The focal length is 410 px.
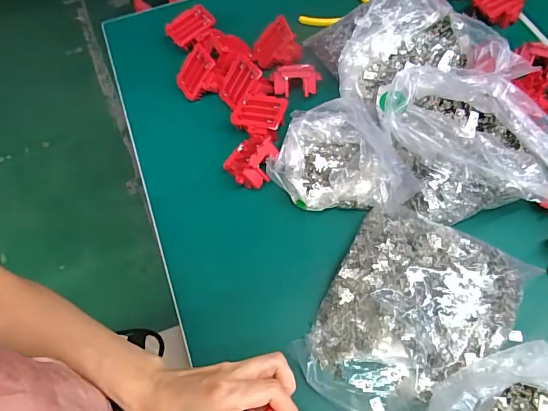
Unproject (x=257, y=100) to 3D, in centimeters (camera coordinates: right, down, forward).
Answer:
(-2.1, -13.7, 54.0)

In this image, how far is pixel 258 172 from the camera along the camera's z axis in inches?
19.27

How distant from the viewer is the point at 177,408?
1.111 feet

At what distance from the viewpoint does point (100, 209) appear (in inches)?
54.45

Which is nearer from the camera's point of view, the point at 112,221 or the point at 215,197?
the point at 215,197

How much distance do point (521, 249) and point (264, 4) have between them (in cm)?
55.8

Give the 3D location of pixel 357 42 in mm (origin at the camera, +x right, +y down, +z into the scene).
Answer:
(107, -209, 525)

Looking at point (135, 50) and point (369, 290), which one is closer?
point (369, 290)

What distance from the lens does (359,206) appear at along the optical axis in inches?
18.75

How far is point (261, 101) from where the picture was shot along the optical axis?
1.763 feet

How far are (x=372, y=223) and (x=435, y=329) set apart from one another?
12.5 centimetres

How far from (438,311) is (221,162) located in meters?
0.307

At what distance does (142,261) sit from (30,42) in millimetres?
1158

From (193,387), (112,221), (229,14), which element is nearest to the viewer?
(193,387)

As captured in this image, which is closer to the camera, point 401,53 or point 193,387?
point 193,387

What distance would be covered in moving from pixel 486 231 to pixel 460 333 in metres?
0.136

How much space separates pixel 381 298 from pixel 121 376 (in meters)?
0.251

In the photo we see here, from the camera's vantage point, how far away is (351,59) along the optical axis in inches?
20.52

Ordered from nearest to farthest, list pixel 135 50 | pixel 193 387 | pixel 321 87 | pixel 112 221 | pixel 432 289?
pixel 193 387, pixel 432 289, pixel 321 87, pixel 135 50, pixel 112 221

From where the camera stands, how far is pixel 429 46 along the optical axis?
1.748 ft

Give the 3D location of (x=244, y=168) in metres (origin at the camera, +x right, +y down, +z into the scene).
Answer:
(-0.034, -0.044, 0.484)

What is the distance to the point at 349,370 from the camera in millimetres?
406

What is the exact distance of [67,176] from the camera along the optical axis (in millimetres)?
1449
